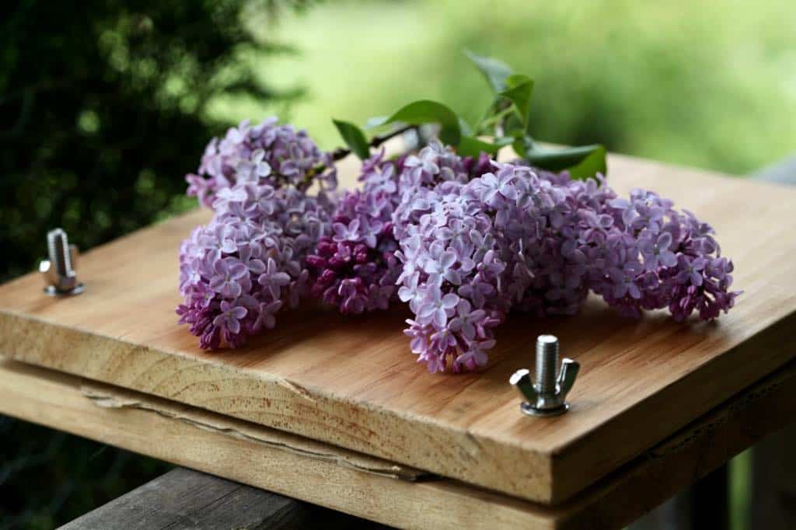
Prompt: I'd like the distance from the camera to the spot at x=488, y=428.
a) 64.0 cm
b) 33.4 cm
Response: a)

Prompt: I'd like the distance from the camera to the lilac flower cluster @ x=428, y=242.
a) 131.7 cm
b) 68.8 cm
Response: b)

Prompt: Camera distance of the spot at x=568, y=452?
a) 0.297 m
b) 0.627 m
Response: b)

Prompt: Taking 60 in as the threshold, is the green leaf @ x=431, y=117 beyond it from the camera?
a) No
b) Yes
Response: a)

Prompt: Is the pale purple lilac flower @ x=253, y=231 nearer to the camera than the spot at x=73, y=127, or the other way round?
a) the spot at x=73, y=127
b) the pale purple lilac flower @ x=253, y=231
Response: b)

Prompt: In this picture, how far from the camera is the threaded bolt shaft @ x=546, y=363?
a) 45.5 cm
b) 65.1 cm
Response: b)

